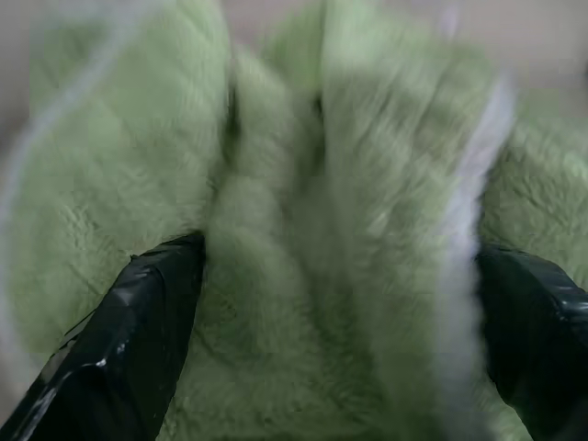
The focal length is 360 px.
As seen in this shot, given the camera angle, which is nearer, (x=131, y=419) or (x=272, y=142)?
(x=131, y=419)

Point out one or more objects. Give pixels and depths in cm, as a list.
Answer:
- towel (303,231): 9.2 cm

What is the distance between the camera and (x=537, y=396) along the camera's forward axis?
65mm

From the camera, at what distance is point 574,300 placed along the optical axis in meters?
0.063

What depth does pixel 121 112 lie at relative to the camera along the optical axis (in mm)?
99

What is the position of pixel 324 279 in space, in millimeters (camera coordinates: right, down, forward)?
(8, 14, 85)

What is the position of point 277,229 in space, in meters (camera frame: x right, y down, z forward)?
(-0.003, 0.002, 0.091)

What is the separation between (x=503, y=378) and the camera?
0.233 ft

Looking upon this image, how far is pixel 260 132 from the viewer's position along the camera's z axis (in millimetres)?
100

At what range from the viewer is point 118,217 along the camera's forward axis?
0.304ft

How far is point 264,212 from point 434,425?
0.059 m

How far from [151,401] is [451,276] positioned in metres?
0.062

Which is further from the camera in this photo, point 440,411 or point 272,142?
point 272,142

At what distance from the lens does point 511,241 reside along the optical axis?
3.54 inches

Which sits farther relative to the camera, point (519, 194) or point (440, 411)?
point (519, 194)

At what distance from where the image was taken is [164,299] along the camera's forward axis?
7.1 centimetres
